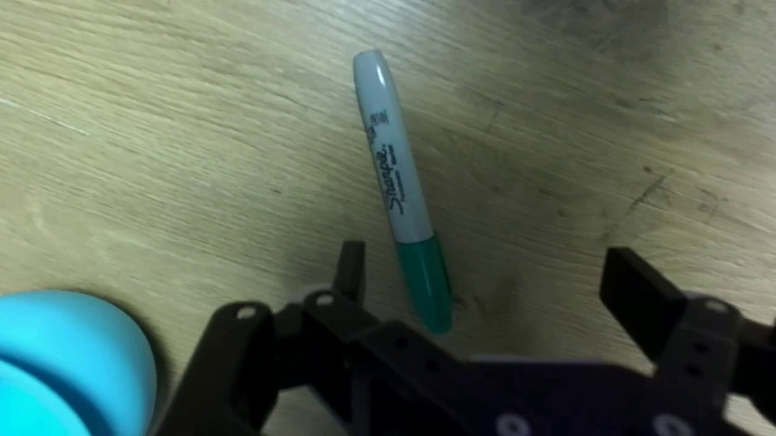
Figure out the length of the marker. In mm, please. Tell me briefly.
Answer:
A ruler laid along the marker would read about 141 mm.
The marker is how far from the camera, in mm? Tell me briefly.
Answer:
From the viewpoint of this photo, the marker is 207 mm away.
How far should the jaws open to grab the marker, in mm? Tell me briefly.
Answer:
Edge to edge, the marker spans 19 mm.
